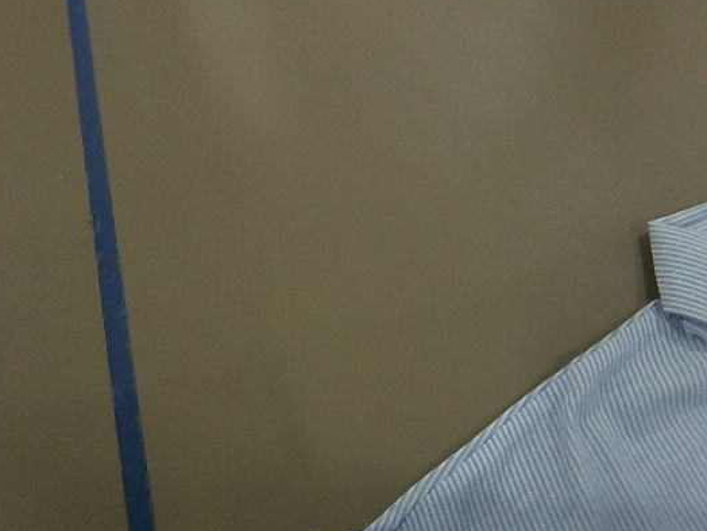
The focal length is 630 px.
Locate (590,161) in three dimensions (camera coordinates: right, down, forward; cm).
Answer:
(11.1, -4.9, 29.2)

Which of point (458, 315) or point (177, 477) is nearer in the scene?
point (177, 477)

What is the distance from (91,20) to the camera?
336mm

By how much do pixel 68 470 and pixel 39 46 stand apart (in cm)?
21.5

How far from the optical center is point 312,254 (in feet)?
0.910

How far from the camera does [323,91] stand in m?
0.312

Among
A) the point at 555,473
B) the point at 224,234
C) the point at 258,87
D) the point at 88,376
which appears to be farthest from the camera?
the point at 258,87

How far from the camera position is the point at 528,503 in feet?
0.748

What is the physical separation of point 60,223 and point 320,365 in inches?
5.37

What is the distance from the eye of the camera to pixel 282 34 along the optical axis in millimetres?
328

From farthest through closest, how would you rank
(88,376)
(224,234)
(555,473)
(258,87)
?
1. (258,87)
2. (224,234)
3. (88,376)
4. (555,473)

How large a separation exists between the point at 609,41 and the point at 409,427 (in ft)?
0.724

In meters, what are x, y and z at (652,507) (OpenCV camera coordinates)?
(0.111, 0.090, 0.226)

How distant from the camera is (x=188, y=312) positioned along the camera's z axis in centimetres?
26.9

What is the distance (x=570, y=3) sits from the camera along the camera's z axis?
1.082ft

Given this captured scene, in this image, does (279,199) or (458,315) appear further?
(279,199)

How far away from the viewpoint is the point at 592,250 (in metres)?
0.274

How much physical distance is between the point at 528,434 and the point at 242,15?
0.251m

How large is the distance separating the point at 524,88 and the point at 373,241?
0.111m

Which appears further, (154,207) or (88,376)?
(154,207)

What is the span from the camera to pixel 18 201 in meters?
0.294

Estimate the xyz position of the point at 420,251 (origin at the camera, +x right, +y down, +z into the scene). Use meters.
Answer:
(0.029, -0.006, 0.276)

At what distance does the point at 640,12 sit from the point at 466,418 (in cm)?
23.2
